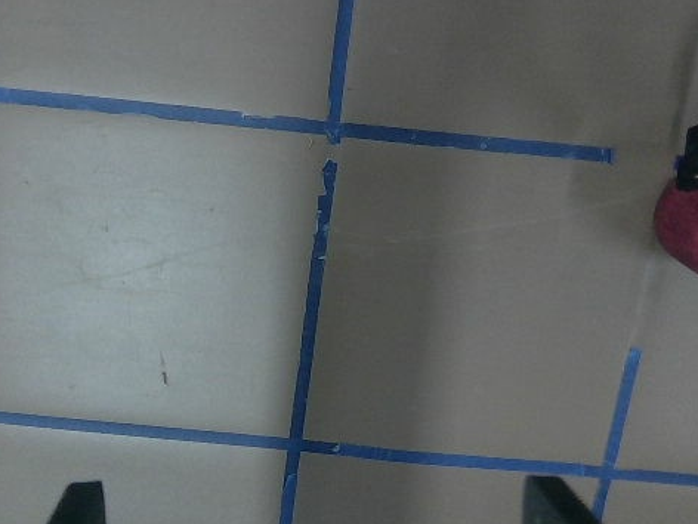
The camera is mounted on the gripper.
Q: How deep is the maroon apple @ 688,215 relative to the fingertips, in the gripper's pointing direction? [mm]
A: 287 mm ahead.
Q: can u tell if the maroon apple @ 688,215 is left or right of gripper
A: Pretty sure it's right.
